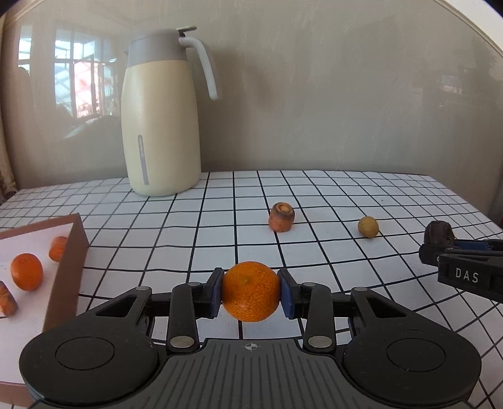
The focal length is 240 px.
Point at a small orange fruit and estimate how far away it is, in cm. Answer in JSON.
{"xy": [250, 286], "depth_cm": 12.2}
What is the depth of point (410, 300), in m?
0.177
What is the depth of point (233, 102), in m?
0.423
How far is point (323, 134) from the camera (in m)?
0.466
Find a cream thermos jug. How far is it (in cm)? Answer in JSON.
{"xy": [159, 108], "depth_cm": 29.6}
